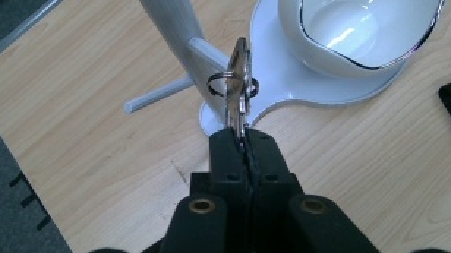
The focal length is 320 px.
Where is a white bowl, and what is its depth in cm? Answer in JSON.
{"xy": [360, 8], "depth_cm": 33.0}
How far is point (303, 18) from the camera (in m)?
0.327
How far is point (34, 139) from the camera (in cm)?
38.3
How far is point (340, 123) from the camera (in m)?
0.330
